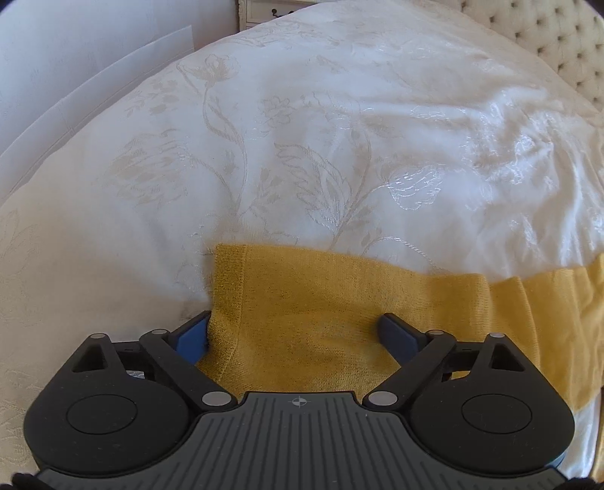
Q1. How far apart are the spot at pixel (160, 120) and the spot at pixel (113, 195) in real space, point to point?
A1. ~6.2 cm

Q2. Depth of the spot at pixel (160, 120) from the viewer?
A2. ~15.2 cm

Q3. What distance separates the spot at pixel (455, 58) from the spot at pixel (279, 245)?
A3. ~56.1 cm

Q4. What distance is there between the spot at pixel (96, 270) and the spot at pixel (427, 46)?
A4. ~59.1 cm

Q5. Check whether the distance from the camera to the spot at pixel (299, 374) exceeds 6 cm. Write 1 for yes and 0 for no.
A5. 1

